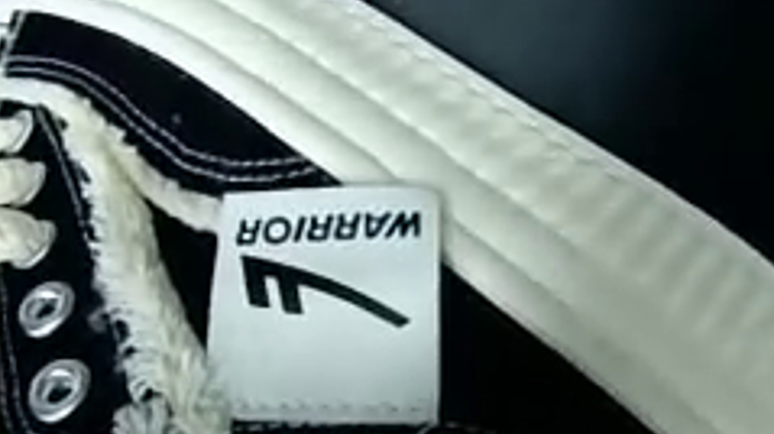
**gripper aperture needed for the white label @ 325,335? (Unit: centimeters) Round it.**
3

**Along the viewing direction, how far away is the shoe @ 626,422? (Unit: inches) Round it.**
3

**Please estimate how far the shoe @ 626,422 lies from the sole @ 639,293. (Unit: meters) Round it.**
0.02

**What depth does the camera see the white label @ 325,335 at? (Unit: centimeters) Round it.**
9

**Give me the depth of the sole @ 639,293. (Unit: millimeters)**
89

